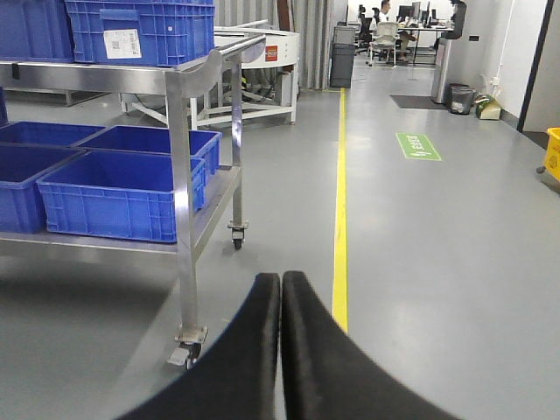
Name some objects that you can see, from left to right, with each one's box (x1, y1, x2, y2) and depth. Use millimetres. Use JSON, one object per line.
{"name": "blue plastic crate", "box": [0, 0, 74, 62], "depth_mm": 1172}
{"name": "blue plastic crate", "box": [0, 144, 80, 234], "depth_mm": 1265}
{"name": "blue plastic crate", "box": [0, 122, 104, 146], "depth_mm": 1832}
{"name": "stainless steel table", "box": [0, 35, 265, 365], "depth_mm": 1009}
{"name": "blue plastic crate", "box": [38, 150, 205, 242], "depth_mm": 1244}
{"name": "blue plastic crate", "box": [66, 0, 214, 66], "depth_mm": 1149}
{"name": "blue plastic crate", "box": [78, 126, 222, 185], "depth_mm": 1608}

